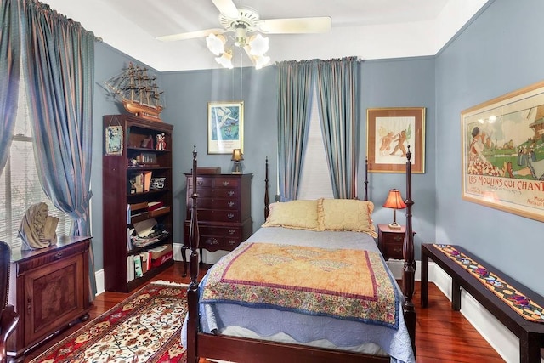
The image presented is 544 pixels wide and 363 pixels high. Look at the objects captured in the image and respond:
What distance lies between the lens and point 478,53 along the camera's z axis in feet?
8.46

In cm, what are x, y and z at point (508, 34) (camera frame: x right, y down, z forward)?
(181, -112, 215)

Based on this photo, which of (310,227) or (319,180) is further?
(319,180)

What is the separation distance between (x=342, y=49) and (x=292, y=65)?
0.72 metres

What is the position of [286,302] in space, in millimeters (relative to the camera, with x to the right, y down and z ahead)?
(92, 792, 1849)

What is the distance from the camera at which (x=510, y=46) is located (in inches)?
84.0

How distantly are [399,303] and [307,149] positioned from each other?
8.41 ft

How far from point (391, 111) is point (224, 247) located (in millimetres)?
2873

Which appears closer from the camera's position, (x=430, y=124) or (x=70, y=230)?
(x=70, y=230)

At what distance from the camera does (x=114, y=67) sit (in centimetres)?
347

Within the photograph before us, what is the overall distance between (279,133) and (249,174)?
2.37 ft

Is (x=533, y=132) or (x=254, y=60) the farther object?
(x=254, y=60)

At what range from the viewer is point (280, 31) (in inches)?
99.1

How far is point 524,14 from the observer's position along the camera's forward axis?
1982mm

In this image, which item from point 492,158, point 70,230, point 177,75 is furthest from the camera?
point 177,75

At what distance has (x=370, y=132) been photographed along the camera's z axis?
3824 millimetres

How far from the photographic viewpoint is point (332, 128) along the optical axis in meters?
3.81

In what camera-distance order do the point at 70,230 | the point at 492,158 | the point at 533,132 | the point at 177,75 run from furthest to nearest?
1. the point at 177,75
2. the point at 70,230
3. the point at 492,158
4. the point at 533,132

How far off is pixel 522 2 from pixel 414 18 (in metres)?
1.77

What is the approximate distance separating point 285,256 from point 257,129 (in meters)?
2.32

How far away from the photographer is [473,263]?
2391mm

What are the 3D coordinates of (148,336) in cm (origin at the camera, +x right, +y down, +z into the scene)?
(-106, 133, 242)

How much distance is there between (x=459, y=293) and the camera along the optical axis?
288 cm
